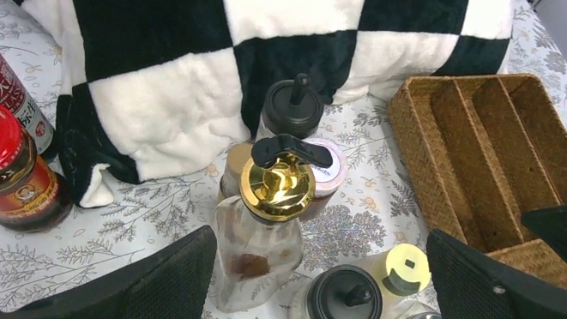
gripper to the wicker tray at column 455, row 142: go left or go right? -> right
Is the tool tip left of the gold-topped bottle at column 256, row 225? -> no
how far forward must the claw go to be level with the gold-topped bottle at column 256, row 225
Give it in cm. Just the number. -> 2.2
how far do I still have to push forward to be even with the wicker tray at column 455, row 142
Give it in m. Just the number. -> 0.308
